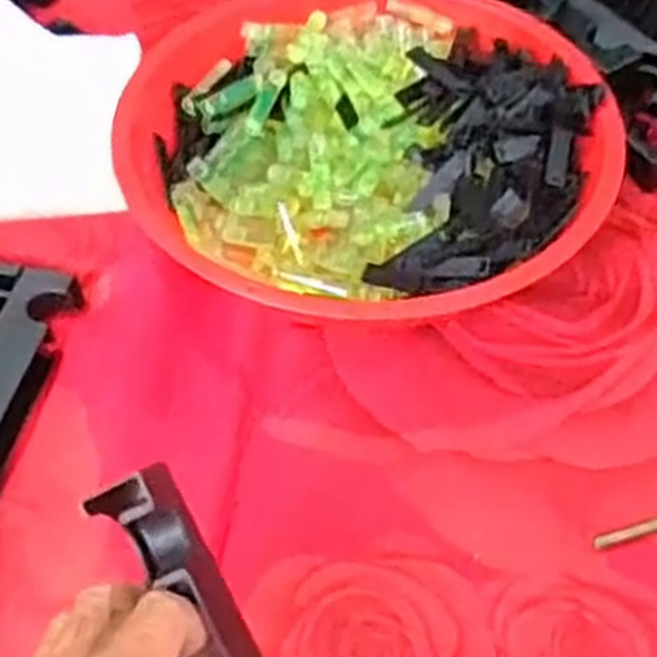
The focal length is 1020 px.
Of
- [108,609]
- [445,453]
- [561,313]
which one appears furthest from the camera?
[561,313]

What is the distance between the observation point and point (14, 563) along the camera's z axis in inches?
17.61

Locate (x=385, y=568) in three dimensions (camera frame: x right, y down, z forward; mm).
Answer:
(25, 106, 449)

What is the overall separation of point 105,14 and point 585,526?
18.90 inches

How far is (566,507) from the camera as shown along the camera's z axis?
1.535 feet

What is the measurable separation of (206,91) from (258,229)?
8.6 centimetres

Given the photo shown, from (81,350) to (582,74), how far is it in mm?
300

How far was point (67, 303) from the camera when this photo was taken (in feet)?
1.745

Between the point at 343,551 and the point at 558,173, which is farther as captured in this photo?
the point at 558,173

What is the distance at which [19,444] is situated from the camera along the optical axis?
1.601 ft

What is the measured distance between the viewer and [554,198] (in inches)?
19.87

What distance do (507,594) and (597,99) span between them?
25.3cm

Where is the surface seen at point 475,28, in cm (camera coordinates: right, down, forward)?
(8.3, -17.0, 58.5)

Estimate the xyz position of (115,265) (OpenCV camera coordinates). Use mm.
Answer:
(-115, -34, 545)

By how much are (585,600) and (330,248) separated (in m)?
0.216

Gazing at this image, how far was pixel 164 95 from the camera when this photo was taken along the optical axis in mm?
552

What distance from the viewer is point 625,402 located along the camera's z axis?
506 millimetres

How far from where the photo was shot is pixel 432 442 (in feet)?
1.580

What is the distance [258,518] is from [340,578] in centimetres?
4.8

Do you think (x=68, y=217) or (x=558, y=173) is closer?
(x=558, y=173)

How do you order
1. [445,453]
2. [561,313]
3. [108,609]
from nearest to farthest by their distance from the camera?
1. [108,609]
2. [445,453]
3. [561,313]

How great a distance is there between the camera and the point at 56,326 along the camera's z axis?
0.524m

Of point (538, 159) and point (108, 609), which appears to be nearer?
point (108, 609)
